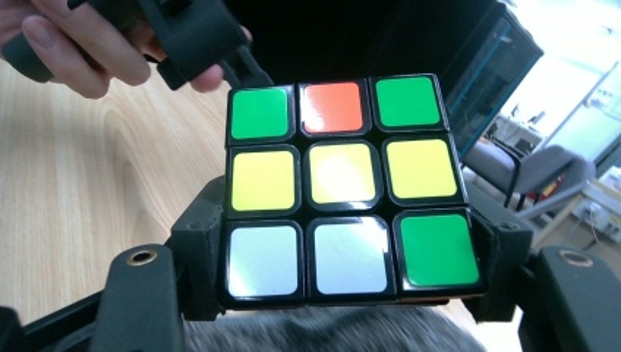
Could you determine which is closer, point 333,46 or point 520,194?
point 333,46

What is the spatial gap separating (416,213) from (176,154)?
0.887 ft

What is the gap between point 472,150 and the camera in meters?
3.00

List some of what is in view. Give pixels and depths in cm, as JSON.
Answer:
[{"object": "cube", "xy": [344, 185], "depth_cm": 8.3}]

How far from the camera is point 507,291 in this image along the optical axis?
7.1cm

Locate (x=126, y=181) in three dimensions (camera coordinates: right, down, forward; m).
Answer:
(-0.140, 0.004, 0.243)

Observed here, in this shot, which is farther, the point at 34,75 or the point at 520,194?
the point at 520,194

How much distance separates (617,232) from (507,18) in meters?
0.89

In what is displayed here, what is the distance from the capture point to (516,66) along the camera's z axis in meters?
1.55

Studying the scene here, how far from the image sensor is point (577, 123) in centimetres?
379.8

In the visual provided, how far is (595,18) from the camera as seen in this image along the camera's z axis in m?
3.65

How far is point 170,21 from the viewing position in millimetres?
101

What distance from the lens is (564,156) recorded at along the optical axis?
9.369 ft

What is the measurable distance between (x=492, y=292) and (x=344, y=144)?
50mm

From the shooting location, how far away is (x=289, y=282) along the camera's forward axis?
0.243 ft

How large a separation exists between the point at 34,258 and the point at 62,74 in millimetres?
97

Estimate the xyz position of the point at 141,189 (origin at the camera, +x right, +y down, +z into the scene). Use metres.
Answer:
(-0.128, 0.011, 0.242)

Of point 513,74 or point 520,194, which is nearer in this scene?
point 513,74
